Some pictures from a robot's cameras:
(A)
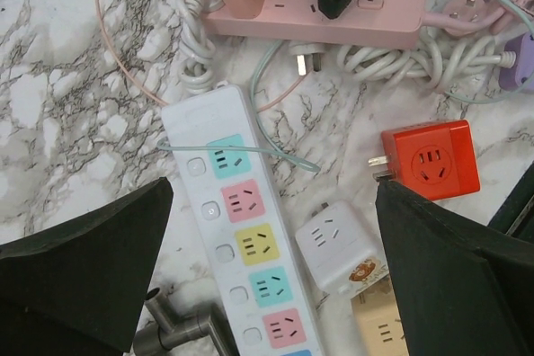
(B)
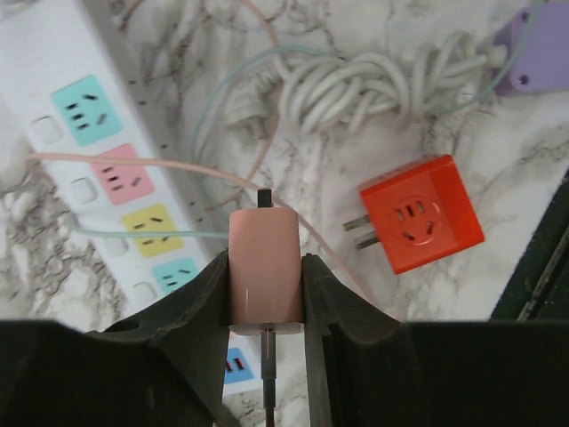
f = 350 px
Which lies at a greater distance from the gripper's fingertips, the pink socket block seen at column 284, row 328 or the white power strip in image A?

pink socket block

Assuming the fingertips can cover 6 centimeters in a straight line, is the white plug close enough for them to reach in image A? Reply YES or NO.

NO

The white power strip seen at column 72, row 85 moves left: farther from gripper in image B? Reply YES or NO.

YES

